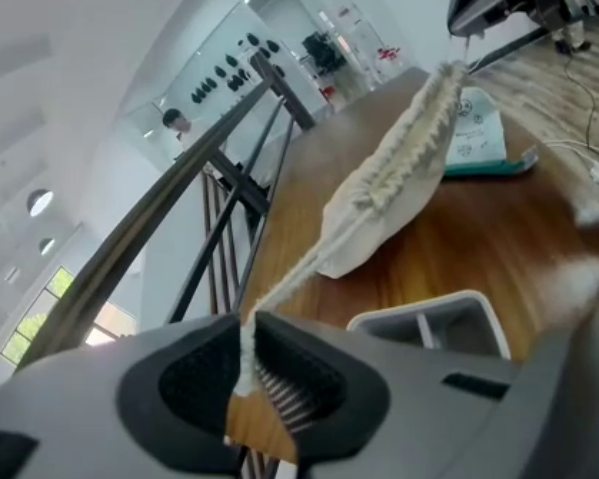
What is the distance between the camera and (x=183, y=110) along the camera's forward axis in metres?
3.645

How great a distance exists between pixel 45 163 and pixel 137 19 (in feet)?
14.353

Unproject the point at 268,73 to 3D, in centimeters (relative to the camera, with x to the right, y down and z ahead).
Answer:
(-22.4, -155.8, 167.3)

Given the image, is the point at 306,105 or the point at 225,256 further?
the point at 306,105

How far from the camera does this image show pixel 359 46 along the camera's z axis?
218.4cm

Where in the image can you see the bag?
(392, 175)

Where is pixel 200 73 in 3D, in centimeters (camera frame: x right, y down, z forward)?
(-173.7, -316.9, 307.3)

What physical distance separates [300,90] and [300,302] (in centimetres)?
410.8

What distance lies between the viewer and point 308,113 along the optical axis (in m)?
2.031

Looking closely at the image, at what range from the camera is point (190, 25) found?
2085 millimetres

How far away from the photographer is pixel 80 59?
1231 millimetres

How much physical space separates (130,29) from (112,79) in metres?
0.729

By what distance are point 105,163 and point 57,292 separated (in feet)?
16.070

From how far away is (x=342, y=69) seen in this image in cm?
463.9

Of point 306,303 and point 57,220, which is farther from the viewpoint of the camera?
point 57,220

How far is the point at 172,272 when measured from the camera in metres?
1.854

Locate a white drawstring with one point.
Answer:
(282,288)

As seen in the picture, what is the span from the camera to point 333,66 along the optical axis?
468.0 centimetres

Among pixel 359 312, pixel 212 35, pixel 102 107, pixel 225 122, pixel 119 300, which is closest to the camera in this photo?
pixel 359 312
